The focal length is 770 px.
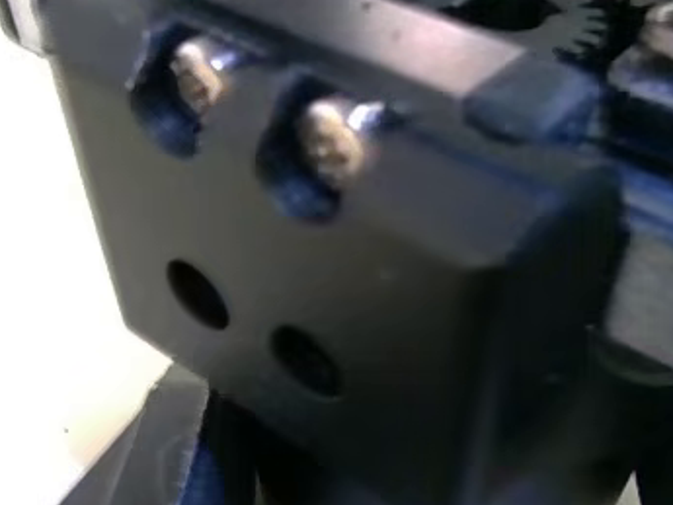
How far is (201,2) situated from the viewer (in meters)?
0.058

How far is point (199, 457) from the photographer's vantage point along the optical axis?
6.8 centimetres

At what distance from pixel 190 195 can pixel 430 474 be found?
27mm

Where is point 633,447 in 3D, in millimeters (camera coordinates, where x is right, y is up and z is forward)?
(29, -19, 72)

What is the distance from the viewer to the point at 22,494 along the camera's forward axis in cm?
9.5

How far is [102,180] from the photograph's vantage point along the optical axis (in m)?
0.062

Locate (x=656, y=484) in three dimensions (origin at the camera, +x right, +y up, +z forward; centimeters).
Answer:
(3.3, -2.4, 7.7)

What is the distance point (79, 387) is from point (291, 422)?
0.055 m

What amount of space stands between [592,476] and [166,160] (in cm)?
4.8

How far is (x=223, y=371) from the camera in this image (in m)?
0.064

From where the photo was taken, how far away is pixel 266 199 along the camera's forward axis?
0.174 feet

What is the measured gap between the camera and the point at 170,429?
7.0 centimetres

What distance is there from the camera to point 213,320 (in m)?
0.062

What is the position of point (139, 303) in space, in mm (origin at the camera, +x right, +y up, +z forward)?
(-17, -4, 66)

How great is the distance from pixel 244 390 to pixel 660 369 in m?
0.033

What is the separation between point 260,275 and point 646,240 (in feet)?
0.089

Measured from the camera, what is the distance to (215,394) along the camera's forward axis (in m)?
0.075
